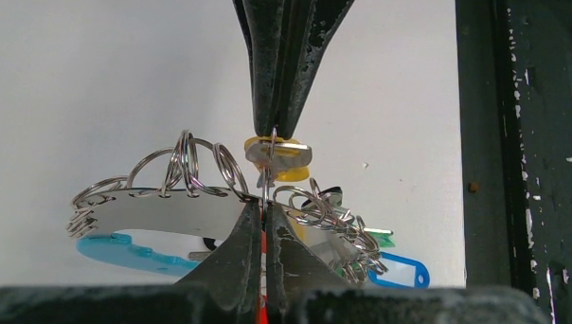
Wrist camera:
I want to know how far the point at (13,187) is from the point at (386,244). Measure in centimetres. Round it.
approx. 32 cm

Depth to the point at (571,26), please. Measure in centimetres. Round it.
approx. 34 cm

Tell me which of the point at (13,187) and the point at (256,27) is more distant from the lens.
the point at (13,187)

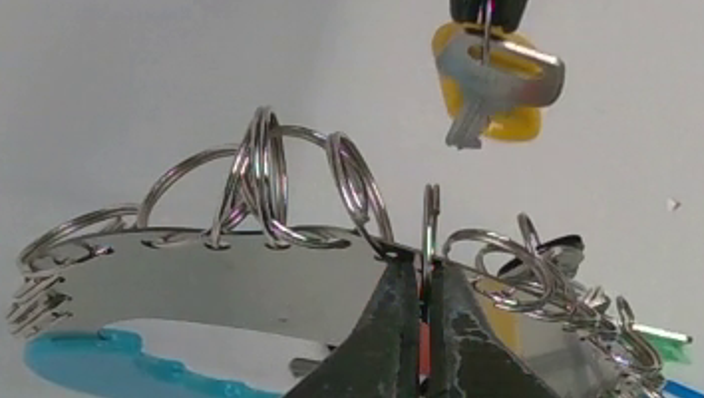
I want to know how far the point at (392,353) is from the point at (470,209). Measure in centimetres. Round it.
approx. 22 cm

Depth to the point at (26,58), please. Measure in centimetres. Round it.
approx. 39 cm

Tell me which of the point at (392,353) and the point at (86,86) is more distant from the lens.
the point at (86,86)

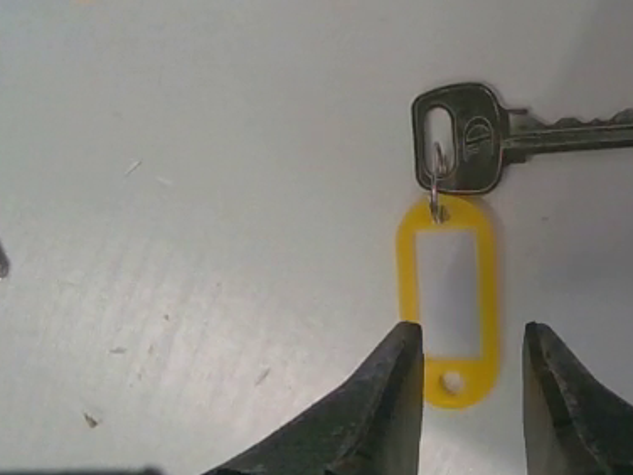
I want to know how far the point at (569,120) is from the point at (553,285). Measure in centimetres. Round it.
approx. 4 cm

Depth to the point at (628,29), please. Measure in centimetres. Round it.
approx. 15 cm

